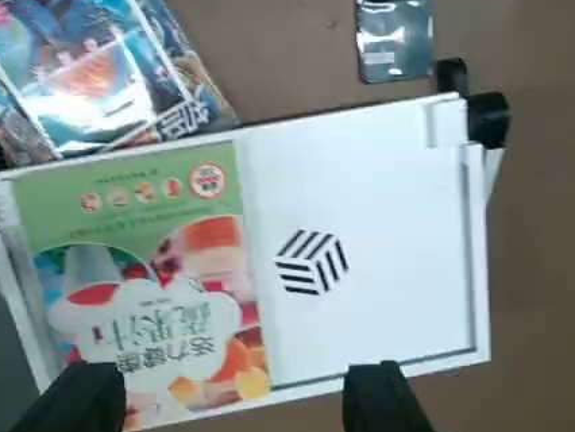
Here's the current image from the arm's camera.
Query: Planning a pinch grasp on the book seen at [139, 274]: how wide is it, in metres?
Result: Something like 0.179 m.
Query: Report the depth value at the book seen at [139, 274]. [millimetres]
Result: About 441 mm.
